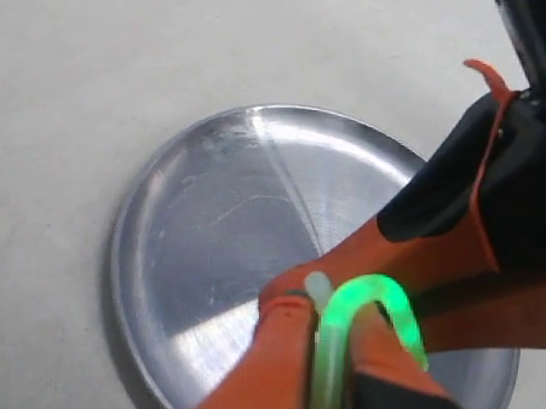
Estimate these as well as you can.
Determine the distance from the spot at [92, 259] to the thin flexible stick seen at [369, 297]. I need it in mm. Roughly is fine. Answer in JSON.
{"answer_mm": 280}

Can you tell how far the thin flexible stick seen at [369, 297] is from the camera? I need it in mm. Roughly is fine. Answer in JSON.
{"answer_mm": 102}

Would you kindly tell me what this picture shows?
An orange and black gripper with a bright green, curved, thin object at its fingertips is above a round metal plate.

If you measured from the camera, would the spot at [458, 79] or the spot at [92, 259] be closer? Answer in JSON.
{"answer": "spot at [92, 259]"}

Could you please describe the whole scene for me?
A shiny, round metal plate rests on a plain pale grey surface. Orange gripper fingers with black parts reach in from the right and bottom, over the plate. A bright green, bent, thin object is at the fingertips.

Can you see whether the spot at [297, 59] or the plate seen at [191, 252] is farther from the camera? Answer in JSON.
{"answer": "spot at [297, 59]"}

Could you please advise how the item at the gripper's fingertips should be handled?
Gently, without squeezing too hard.

